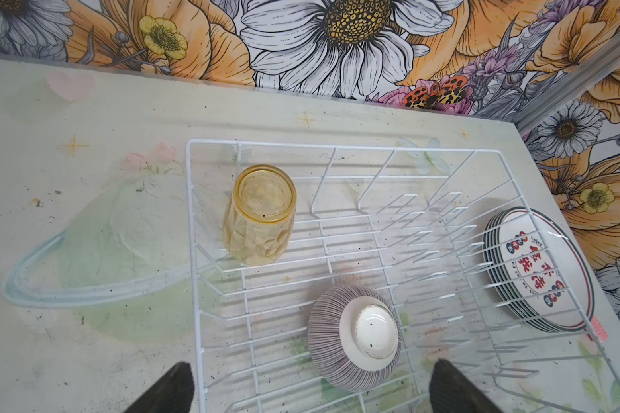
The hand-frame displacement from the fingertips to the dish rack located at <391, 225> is 5in right, 4in down and 13in forward.
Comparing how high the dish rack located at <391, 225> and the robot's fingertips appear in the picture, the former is higher.
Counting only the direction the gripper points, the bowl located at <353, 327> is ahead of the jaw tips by 5in.
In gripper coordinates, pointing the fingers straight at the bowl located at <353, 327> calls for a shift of 2in right and 5in down.
